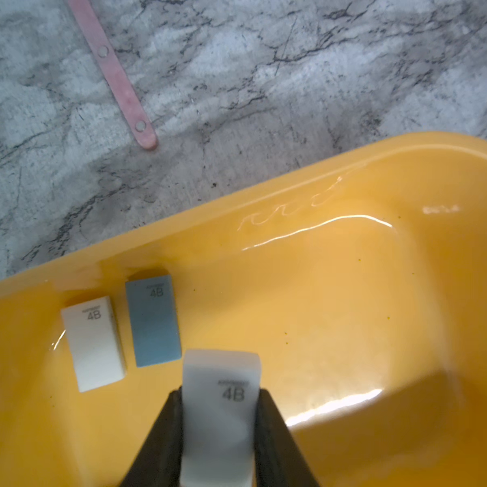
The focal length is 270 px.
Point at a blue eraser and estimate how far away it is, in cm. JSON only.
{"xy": [154, 323], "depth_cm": 14.6}
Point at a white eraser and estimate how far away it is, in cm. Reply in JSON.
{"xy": [216, 421], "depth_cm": 7.8}
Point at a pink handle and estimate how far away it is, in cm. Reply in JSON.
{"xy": [119, 80], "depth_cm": 15.0}
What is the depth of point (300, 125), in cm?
15.1
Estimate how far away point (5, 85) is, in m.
0.162
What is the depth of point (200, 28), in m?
0.154
